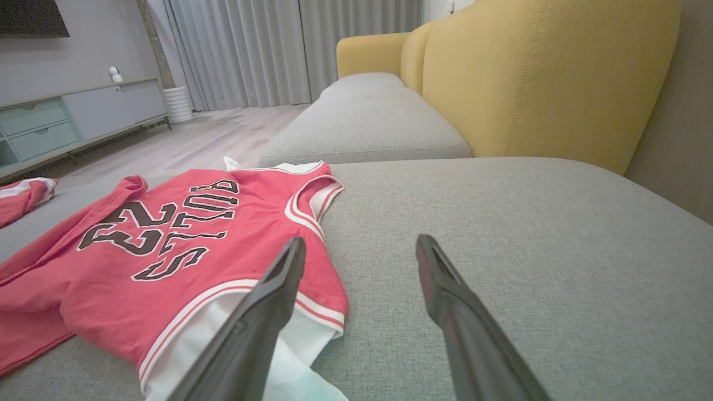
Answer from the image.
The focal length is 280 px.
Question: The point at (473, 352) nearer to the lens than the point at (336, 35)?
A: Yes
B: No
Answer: A: Yes

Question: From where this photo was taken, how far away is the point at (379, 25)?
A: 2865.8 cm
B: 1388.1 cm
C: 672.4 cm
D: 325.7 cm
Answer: D: 325.7 cm

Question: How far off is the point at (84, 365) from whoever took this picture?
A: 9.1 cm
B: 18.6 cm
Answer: B: 18.6 cm

